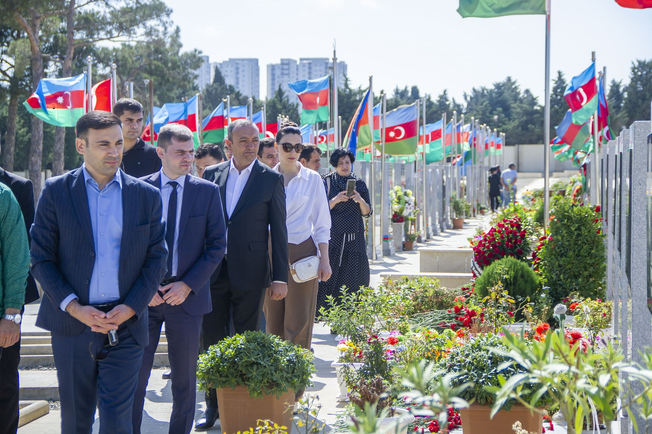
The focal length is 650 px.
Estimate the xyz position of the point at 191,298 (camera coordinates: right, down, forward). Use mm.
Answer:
(-766, 463, 3695)

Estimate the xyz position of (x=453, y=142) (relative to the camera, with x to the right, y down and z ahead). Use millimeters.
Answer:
(4879, -2856, 24750)

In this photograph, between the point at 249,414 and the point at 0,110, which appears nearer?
the point at 249,414

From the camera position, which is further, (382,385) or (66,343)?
(382,385)

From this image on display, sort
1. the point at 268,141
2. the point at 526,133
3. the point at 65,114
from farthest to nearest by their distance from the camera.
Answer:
the point at 526,133 > the point at 65,114 > the point at 268,141

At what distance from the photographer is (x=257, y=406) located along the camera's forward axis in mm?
3730

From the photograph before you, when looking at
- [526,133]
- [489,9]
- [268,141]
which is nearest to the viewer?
[268,141]

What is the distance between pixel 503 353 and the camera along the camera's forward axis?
162 centimetres

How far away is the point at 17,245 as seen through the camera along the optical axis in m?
3.27

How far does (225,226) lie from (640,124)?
2.35 m

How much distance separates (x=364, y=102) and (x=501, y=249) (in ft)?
22.0

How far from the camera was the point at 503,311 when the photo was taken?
233 inches

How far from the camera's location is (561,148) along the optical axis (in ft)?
107

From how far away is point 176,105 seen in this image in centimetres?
1767

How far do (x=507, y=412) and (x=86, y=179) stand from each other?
241cm

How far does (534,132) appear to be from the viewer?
79.2 m

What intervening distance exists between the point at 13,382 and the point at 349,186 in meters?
3.99

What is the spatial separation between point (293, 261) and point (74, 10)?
84.3ft

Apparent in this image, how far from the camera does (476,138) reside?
33969mm

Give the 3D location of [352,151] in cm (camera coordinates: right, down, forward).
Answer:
(58, -142, 1402)

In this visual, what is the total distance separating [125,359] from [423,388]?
1.98 meters

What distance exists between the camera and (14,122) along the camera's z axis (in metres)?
32.2

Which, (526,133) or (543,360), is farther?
(526,133)
